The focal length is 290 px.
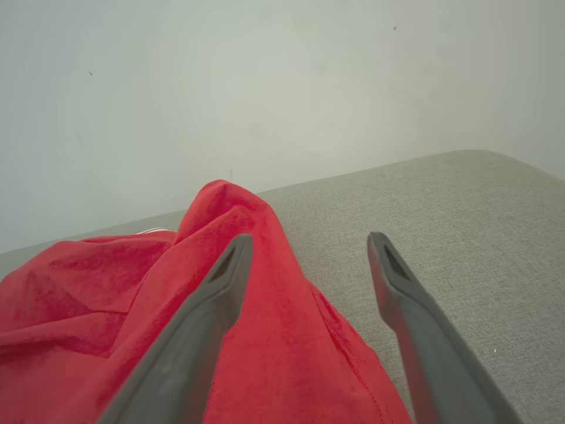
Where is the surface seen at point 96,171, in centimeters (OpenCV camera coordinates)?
(-39.4, -8.5, 67.6)

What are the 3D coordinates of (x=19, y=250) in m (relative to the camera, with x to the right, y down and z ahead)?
(-0.451, 0.068, 0.540)

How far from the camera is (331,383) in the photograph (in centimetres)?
17.0

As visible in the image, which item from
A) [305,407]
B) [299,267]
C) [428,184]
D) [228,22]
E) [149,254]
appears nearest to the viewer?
[305,407]

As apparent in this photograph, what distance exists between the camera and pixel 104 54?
58.3 cm

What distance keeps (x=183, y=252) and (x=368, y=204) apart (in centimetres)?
22.2

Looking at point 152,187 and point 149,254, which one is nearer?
point 149,254

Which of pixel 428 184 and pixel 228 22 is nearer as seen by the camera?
pixel 428 184

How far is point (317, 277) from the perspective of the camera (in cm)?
26.7

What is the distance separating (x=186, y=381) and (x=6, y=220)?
3.000ft

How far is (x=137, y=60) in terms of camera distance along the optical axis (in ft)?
1.917

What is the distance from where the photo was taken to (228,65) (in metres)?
0.578

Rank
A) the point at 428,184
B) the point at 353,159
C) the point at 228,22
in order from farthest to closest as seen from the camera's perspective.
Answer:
the point at 353,159, the point at 228,22, the point at 428,184

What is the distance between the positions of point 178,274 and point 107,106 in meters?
0.516

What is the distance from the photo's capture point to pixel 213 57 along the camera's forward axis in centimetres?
57.4

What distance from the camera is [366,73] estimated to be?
566 mm

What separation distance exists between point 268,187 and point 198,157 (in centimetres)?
15.7

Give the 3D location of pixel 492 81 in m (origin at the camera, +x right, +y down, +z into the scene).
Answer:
(0.428, -0.268, 0.551)

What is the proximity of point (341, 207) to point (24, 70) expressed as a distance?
65.8 centimetres

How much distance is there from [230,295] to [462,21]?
67.5cm

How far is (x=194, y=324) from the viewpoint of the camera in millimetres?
75

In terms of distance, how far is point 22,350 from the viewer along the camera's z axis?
258 mm
